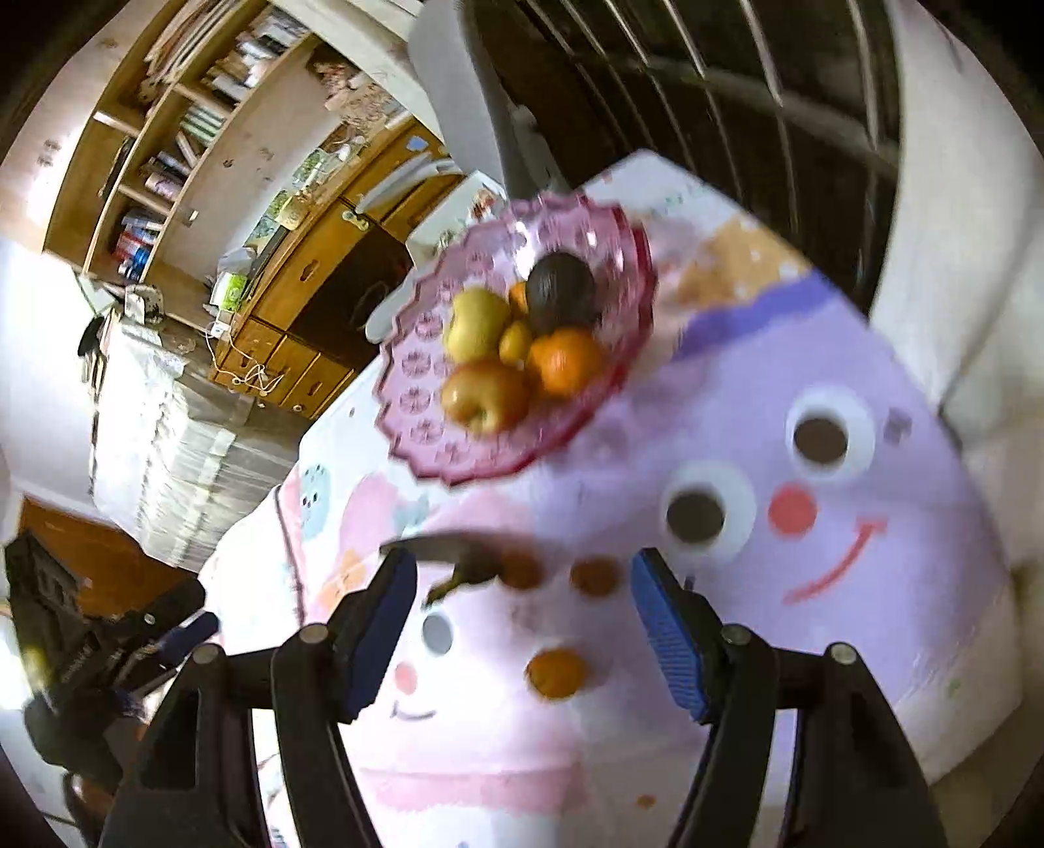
Input: The location of the apple located at (x=483, y=396): how do I move the orange fruit located at (x=567, y=357) there, using the camera's left/right, up/down and forward/back? (Unit: cm) Use signs: + is left and down and forward. Answer in JSON.
Output: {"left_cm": 5.7, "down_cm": 2.3, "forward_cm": 2.0}
Input: Is the apple located at (x=483, y=396) narrower than 10 centimetres or not? Answer in JSON.
Output: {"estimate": true}
